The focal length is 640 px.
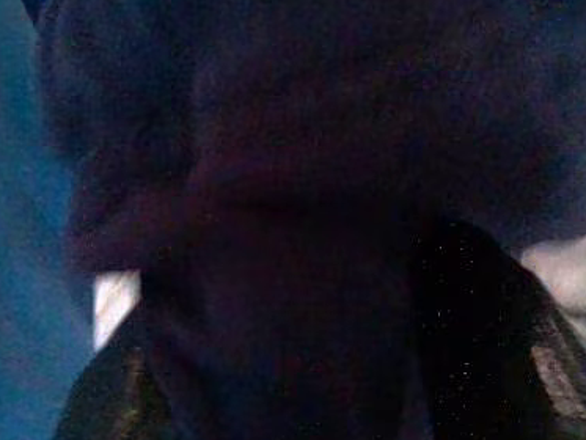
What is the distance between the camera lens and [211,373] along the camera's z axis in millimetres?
64

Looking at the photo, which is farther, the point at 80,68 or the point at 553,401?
the point at 80,68

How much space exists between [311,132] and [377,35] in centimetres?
1.3

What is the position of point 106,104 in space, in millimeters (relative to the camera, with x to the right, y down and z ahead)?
(-25, -15, 83)

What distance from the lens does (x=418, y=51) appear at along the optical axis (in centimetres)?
7.0

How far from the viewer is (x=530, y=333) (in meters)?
0.068

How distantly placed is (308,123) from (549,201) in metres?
0.040

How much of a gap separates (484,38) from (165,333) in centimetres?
4.8

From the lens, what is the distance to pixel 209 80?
71mm

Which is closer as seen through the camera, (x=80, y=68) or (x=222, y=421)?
(x=222, y=421)

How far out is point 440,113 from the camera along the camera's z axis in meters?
0.072

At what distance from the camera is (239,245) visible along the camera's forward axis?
0.067 m

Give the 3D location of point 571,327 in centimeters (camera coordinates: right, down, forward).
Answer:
(3.1, 1.2, 7.2)

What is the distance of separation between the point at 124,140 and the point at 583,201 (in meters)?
0.067

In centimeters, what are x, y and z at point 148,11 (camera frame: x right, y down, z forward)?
(-1.7, -2.5, 7.4)

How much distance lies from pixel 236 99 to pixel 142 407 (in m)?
0.034

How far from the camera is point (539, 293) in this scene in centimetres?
7.4

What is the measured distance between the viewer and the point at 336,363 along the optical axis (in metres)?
0.069

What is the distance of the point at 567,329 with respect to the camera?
7.0cm
